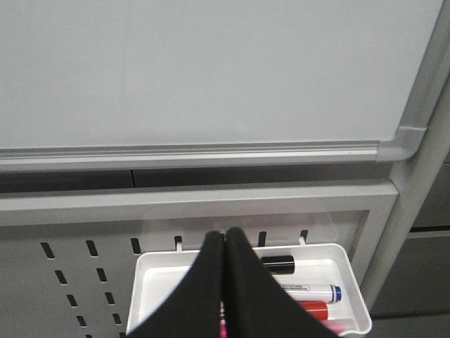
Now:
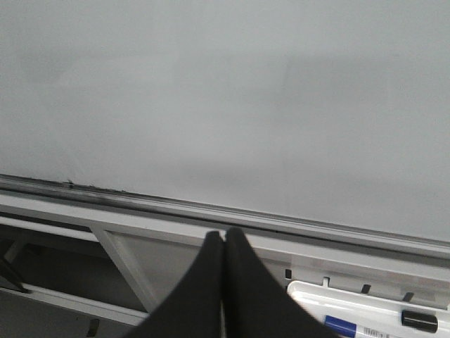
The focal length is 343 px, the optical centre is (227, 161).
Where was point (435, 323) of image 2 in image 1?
[292, 262]
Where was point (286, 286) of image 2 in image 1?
[134, 266]
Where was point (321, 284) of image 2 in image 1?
[174, 249]
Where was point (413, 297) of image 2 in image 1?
[267, 239]
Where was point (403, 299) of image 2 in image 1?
[258, 244]
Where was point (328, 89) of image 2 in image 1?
out of view
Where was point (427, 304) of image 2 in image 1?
[281, 244]
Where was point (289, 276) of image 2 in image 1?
[137, 249]
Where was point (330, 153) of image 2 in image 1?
[130, 32]
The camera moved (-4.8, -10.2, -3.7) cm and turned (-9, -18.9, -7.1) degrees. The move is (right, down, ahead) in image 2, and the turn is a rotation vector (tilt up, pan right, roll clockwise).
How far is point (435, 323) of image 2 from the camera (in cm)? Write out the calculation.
Same point in image 1: (292, 262)
Lens distortion: small
Without the rotation = (292, 262) rotated by (9, 18.9, 7.1) degrees = (405, 229)
Shift in y = 229 - 323 = -94 px
Pixels from centre = 229 - 161 = 68 px
Depth = (focal length * move down - pixels from centre * move ahead) / shift = (343 * (-10.2) - 68 * (-3.7)) / (-94) = (-3498.6 - (-251.6)) / (-94) = -3247 / (-94) = 34.5 cm
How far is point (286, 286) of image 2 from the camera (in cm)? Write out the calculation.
Same point in image 1: (134, 266)
Lens distortion: small
Without the rotation = (134, 266) rotated by (9, 18.9, 7.1) degrees = (242, 202)
Shift in y = 202 - 286 = -84 px
Pixels from centre = 202 - 161 = 41 px
Depth = (focal length * move down - pixels from centre * move ahead) / shift = (343 * (-10.2) - 41 * (-3.7)) / (-84) = (-3498.6 - (-151.7)) / (-84) = -3346.9 / (-84) = 39.8 cm
